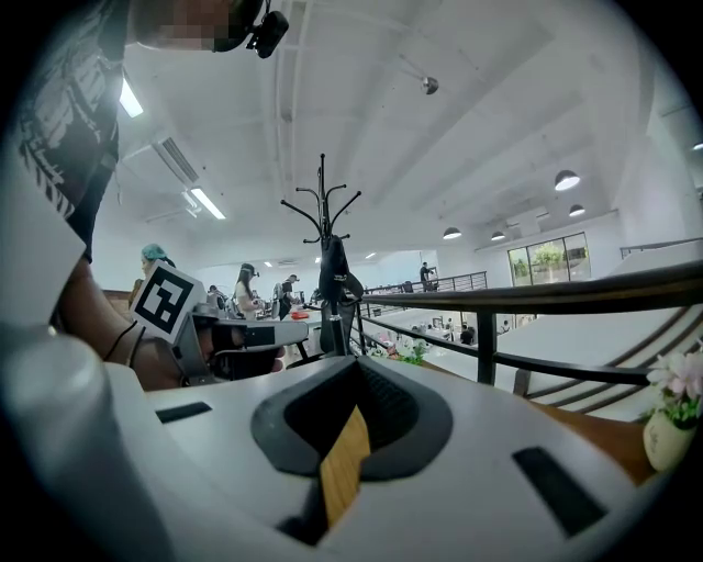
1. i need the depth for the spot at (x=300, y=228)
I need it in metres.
roughly 4.225 m
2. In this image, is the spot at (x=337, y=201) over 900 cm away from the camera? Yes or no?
no
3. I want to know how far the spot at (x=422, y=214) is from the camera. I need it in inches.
roughly 187.3 in
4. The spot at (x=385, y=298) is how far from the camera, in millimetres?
roughly 1123 mm
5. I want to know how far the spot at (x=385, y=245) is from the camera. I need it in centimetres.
roughly 468.6 cm
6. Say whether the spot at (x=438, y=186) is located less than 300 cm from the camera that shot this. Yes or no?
no
